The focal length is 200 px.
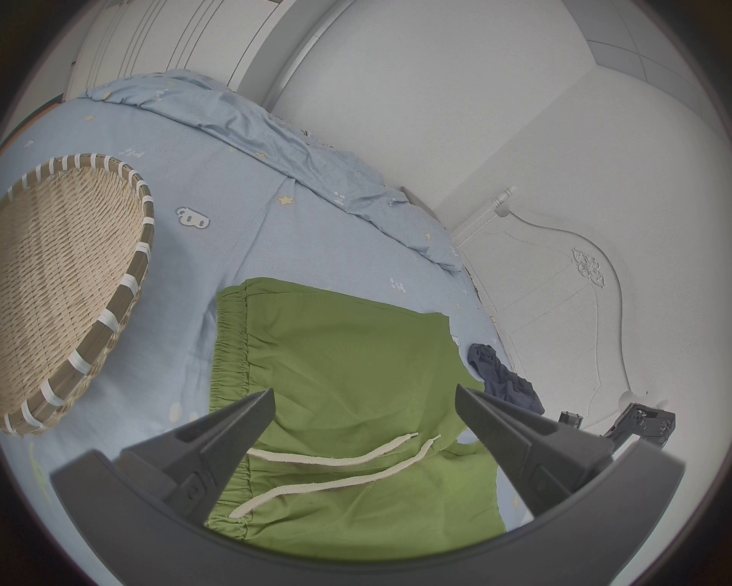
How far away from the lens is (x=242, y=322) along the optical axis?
0.164 metres

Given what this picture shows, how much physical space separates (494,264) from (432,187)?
918 millimetres

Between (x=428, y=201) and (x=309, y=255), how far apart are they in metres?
1.646

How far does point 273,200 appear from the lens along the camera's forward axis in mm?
335

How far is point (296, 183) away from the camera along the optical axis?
0.431m

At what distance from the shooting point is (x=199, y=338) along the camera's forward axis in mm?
148

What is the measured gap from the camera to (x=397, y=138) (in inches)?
47.10

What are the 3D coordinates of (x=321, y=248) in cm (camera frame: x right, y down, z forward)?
(-8.1, -8.1, 34.7)

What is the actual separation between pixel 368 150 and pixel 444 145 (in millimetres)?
589

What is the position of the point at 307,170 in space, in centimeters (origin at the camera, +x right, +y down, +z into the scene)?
(-15.1, -31.9, 45.1)

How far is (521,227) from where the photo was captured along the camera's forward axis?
35.95 inches

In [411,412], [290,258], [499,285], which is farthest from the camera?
[499,285]

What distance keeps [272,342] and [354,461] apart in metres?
0.134

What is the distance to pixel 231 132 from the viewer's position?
0.339 metres

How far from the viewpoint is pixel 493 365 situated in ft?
1.743

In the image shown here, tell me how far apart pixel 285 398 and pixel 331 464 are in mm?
69

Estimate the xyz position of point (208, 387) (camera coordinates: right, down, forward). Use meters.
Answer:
(-0.136, 0.080, 0.132)

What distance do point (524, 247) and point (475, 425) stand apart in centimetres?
117.8

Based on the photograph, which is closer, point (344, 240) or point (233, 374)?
point (233, 374)

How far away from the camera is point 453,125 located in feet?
3.674

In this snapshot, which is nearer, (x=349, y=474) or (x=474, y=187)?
(x=349, y=474)

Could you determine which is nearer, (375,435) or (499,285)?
(375,435)

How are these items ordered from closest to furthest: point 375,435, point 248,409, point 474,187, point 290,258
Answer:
point 248,409, point 375,435, point 290,258, point 474,187
